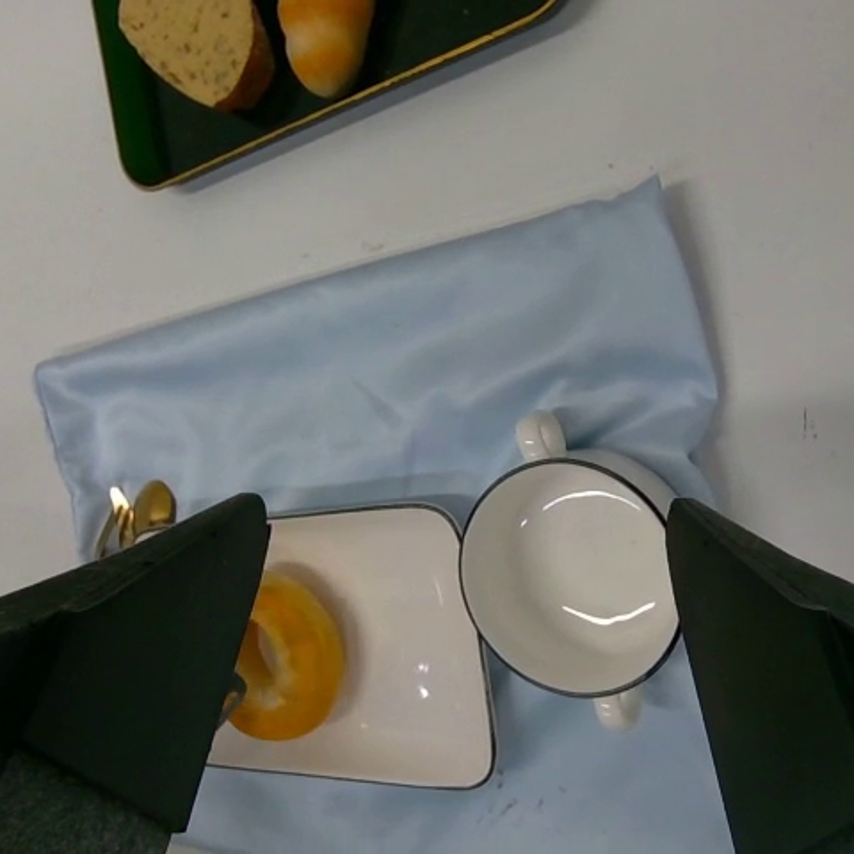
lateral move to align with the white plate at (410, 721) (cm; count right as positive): -3.9
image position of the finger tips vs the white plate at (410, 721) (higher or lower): higher
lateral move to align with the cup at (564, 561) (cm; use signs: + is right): +4.2
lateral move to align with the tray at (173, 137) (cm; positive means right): -20.4
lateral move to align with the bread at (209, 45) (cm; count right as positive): -16.1
